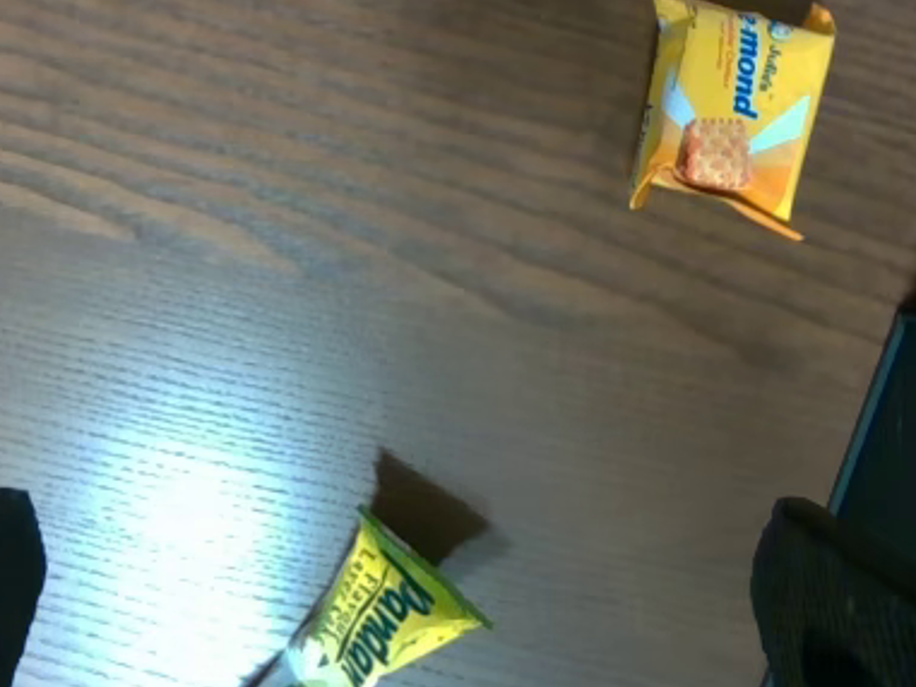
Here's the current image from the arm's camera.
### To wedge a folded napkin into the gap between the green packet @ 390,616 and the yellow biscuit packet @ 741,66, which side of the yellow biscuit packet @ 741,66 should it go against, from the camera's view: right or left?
left

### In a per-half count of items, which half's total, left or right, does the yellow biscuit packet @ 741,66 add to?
right

